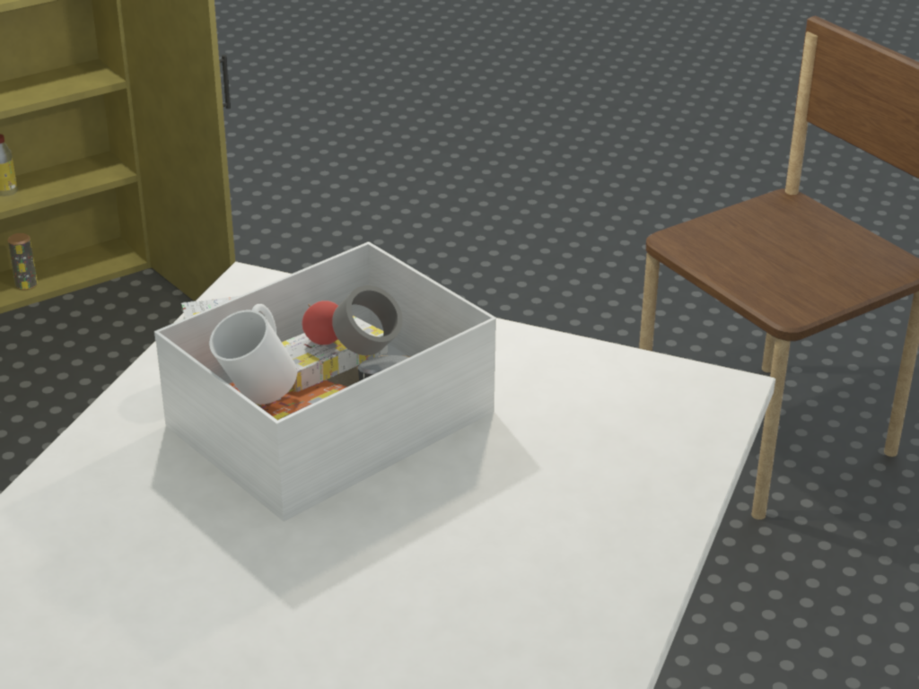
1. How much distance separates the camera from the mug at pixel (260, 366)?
The mug at pixel (260, 366) sits about 2.26 m away.
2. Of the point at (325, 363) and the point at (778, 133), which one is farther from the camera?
The point at (778, 133) is more distant.
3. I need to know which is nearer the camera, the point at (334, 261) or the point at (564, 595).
Pretty sure it's the point at (564, 595).
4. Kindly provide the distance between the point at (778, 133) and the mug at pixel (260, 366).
My estimate is 2.84 m.
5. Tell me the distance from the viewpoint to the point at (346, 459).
The camera is 2.29 m from the point at (346, 459).
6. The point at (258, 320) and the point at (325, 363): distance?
Around 0.14 m.
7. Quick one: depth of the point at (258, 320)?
Somewhere near 2.30 m.
